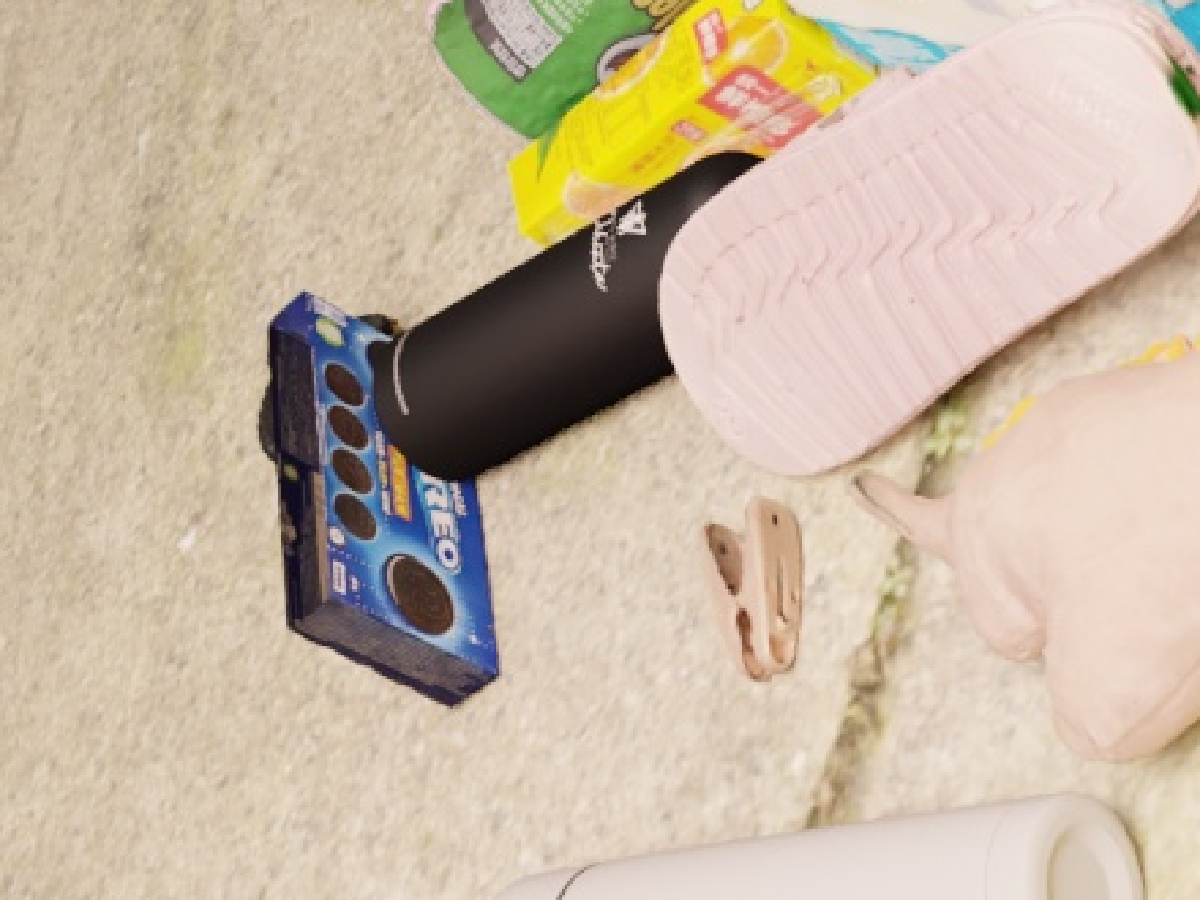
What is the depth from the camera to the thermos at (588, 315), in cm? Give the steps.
Edge pixels: (373, 382), (759, 159)
True size across the line of sight ≈ 15.8 cm
Apparent size = sqrt((759 - 373)^2 + (382 - 159)^2) = 446 px
Focal length ≈ 2500 px
Depth = focal length * true size / apparent size = 2500 * 15.8 / 446 = 88.6 cm
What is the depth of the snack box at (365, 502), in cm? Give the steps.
Edge pixels: (343, 309), (399, 682)
True size across the line of sight ≈ 13.9 cm
Apparent size = sqrt((399 - 343)^2 + (682 - 309)^2) = 377 px
Depth = focal length * true size / apparent size = 2500 * 13.9 / 377 = 92.2 cm
